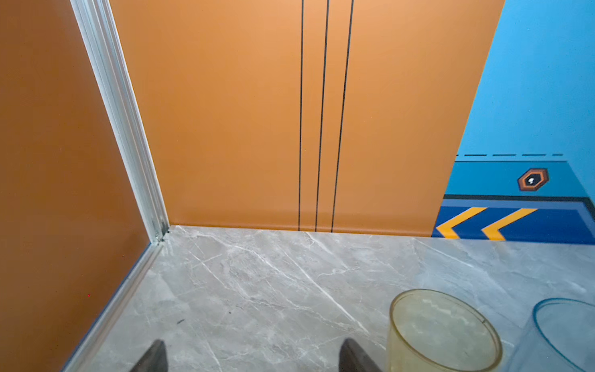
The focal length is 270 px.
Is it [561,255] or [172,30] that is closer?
[172,30]

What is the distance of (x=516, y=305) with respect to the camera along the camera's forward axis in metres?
0.459

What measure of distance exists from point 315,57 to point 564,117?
0.406 meters

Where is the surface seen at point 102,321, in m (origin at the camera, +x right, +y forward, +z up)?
(-0.320, 0.387, -0.208)

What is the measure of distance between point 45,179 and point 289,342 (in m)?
0.411

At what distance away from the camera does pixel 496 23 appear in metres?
0.451

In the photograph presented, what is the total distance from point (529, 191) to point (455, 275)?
0.699 feet

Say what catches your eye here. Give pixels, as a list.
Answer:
- yellow glass (441,336)

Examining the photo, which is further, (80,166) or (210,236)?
(210,236)

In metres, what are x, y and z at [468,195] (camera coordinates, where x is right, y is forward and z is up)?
(0.318, 0.578, -0.020)

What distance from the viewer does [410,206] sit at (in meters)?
0.592

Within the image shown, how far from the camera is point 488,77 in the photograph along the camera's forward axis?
48.4 centimetres

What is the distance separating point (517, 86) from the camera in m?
0.491

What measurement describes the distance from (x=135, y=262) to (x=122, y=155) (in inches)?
8.34

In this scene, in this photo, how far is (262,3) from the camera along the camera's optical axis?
43.3 centimetres

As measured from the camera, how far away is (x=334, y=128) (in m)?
0.522

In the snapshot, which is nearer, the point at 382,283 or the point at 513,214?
the point at 382,283

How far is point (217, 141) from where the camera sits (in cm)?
53.5
